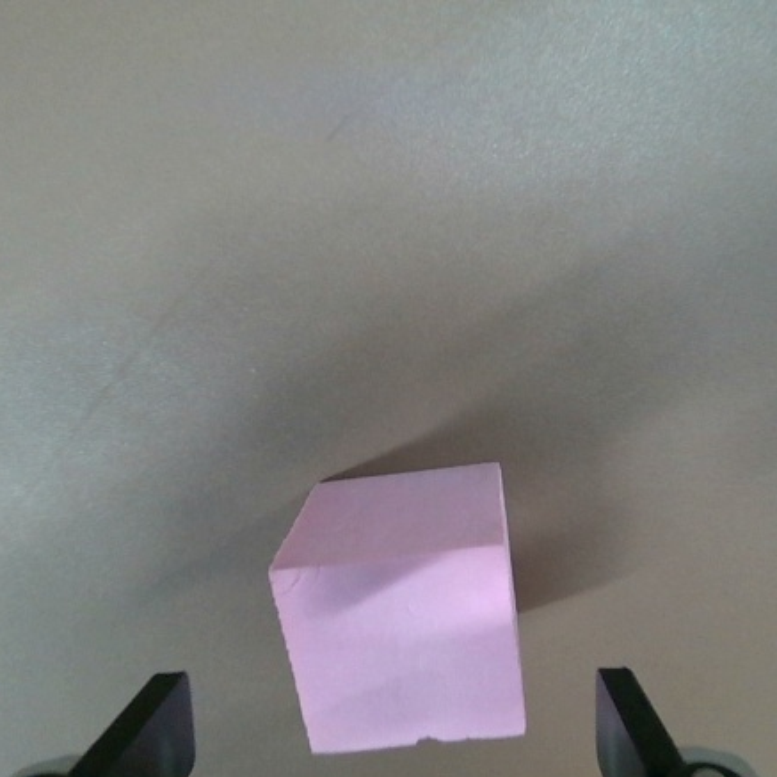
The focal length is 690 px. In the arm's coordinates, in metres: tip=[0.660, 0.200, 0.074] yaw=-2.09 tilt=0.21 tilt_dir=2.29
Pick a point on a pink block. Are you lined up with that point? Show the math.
Pink block: pixel (392, 569)
Going straight down, the gripper lands at: (407, 623)
Offset right in the image ≈ -0.004 m
Offset up in the image ≈ 0.016 m
Image right, in the arm's axes = (cos(yaw), sin(yaw)) = (cos(-2.09), sin(-2.09)) = (-0.496, -0.868)
Image up, in the arm's axes = (-sin(yaw), cos(yaw)) = (0.868, -0.496)
Move = offset right × image right + offset up × image up = -0.004 × (-0.496, -0.868) + 0.016 × (0.868, -0.496) = (0.016, -0.004) m
Goal = tip + move = (0.660, 0.200) + (0.016, -0.004) = (0.676, 0.196) m
Length of the move = √(0.016² + (-0.004)²) = 0.016 m
Lined up (within 0.02 m)? 0.016 < 0.02, so yes
